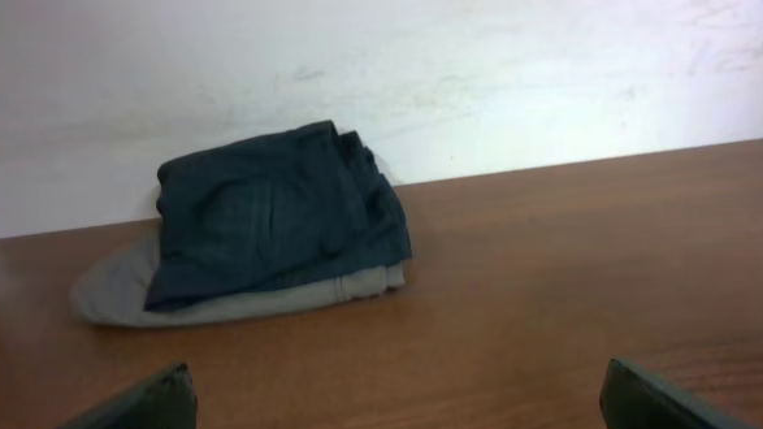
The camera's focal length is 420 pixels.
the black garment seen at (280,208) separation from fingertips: 37.4 cm
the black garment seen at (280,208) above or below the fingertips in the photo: above
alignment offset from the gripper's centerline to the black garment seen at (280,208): 12.7 cm to the left and 9.8 cm down
